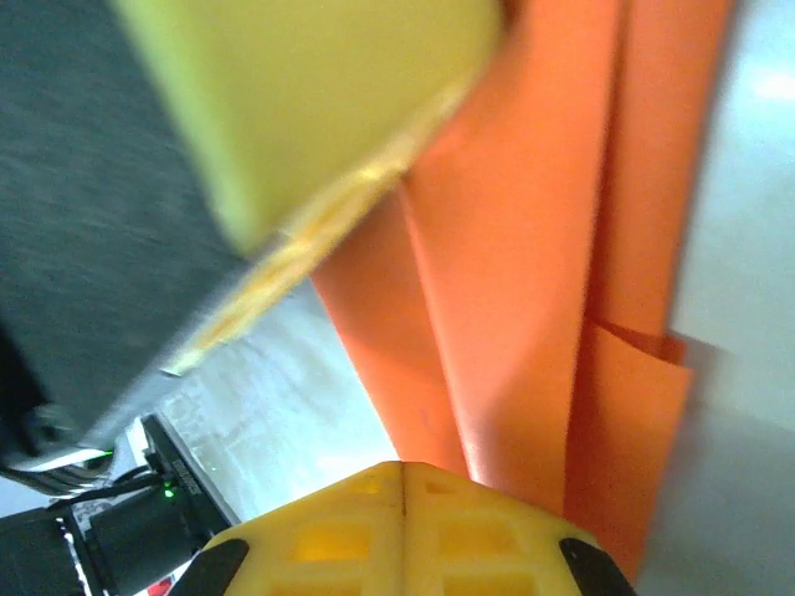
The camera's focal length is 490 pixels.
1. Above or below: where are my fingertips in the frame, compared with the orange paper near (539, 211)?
below
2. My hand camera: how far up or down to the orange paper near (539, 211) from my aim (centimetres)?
5.5 centimeters up
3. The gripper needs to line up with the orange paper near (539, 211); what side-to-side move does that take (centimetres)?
1.8 centimeters right
